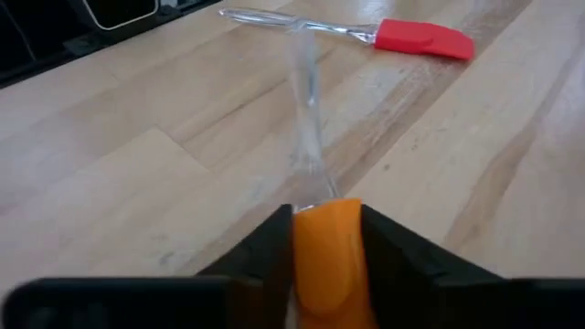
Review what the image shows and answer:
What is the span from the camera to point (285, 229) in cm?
8.3

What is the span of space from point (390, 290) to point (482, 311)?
0.033 metres

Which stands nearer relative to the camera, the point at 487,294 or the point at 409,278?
the point at 487,294

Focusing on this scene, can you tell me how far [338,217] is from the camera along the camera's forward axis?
0.097 m

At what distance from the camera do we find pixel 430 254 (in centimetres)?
6.7

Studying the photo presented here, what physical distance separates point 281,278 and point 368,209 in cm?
4.0

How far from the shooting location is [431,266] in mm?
62

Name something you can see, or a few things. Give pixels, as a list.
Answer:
- clear handle (306, 119)

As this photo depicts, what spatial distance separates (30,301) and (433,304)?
2.47 inches

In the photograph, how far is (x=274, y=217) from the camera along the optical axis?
0.091 metres

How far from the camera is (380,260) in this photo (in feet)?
0.263

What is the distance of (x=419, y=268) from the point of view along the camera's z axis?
0.062m

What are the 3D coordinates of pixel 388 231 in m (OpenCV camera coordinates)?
(0.026, 0.018, 0.081)

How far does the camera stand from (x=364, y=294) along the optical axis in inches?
3.51

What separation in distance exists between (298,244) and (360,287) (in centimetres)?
2.4

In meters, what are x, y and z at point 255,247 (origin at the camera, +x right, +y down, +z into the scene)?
(-0.009, 0.019, 0.072)

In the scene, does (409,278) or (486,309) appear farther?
(409,278)

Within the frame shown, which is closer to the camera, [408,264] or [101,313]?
[101,313]
